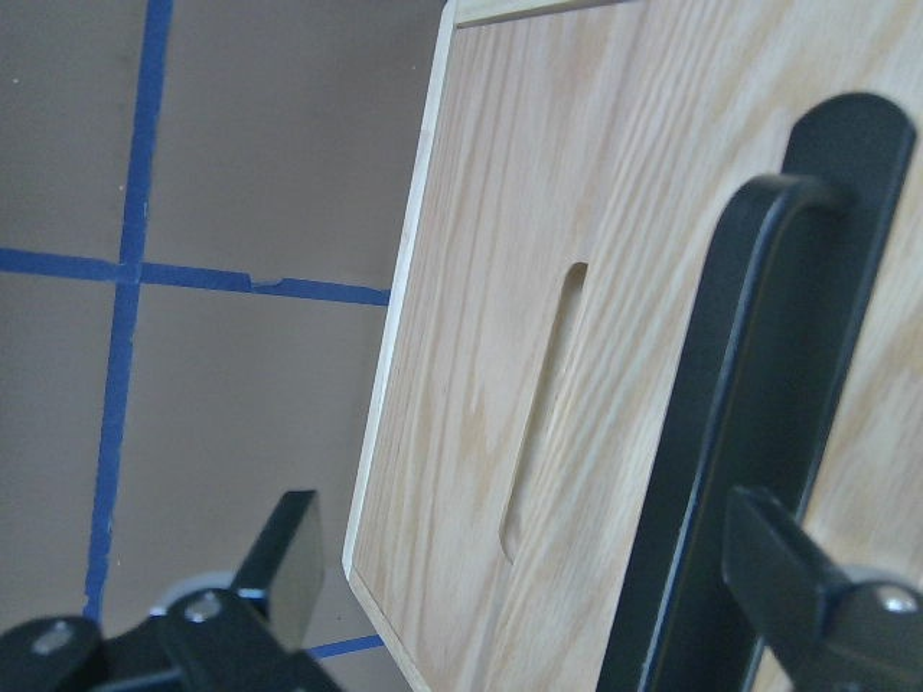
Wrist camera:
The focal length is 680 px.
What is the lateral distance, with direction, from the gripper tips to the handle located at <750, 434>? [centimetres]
Right: 4.9 centimetres.
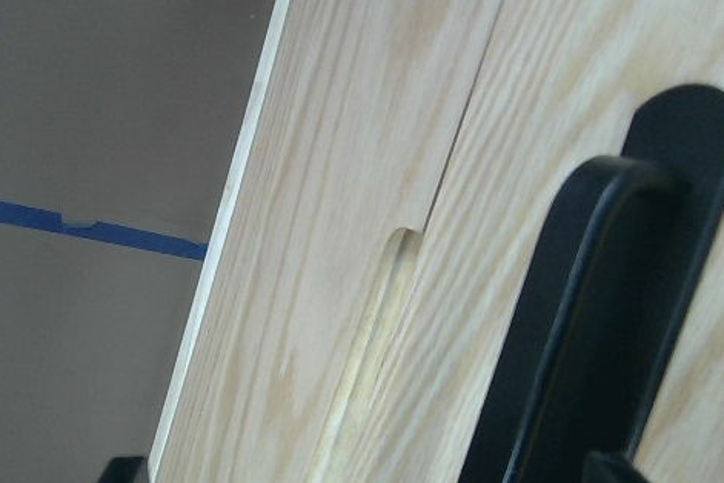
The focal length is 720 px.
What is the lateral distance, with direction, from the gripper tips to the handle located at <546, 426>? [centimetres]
Right: 3.8 centimetres.
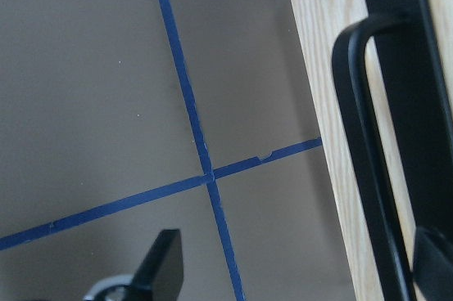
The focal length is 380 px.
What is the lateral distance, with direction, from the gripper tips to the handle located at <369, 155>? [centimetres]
Right: 2.6 centimetres.
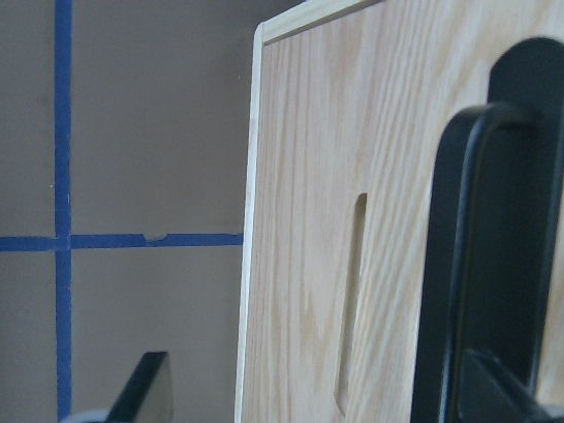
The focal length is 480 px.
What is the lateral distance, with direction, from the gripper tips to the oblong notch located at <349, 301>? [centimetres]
Right: 2.2 centimetres.
